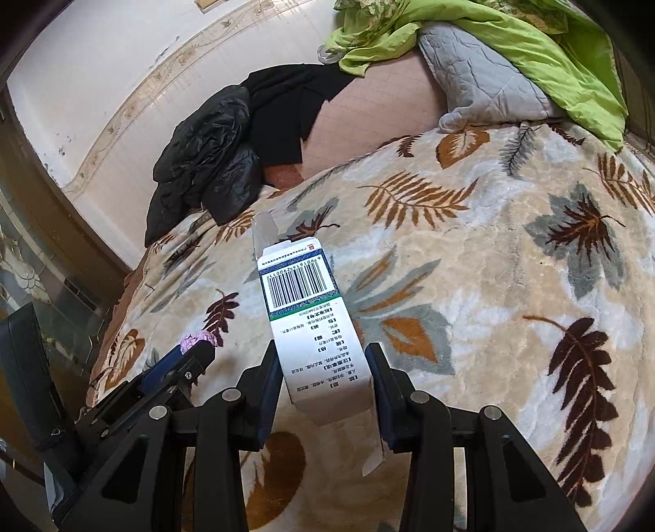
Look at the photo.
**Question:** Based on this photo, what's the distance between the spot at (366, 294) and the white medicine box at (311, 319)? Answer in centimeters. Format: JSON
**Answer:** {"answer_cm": 12.8}

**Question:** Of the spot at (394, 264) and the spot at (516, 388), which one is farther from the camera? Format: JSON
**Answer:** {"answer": "spot at (394, 264)"}

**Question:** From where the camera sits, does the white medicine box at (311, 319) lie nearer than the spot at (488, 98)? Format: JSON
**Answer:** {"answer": true}

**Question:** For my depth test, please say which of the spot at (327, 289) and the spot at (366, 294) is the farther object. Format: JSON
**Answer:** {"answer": "spot at (366, 294)"}

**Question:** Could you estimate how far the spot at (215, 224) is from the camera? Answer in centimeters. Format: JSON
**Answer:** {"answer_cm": 53.4}

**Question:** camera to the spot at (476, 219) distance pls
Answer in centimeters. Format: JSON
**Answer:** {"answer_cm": 22.0}

